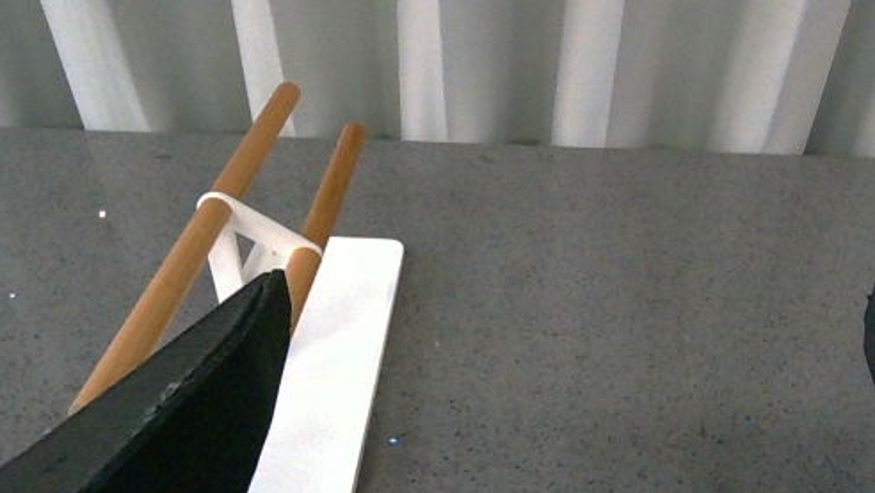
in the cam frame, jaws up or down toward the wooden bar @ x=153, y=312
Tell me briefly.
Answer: Needs to go down.
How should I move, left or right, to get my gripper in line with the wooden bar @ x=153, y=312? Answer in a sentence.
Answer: Pretty sure it's left.
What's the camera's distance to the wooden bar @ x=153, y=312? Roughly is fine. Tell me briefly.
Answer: Depth: 27 centimetres.
